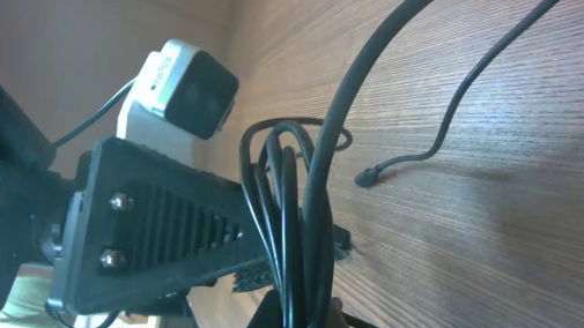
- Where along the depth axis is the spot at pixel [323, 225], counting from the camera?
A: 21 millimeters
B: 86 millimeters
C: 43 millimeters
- B
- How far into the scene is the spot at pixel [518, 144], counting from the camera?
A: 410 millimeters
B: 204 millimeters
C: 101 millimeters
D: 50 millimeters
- B
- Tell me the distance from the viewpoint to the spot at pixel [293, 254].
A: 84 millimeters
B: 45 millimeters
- A
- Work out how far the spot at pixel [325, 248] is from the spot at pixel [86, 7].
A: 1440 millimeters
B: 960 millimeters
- B
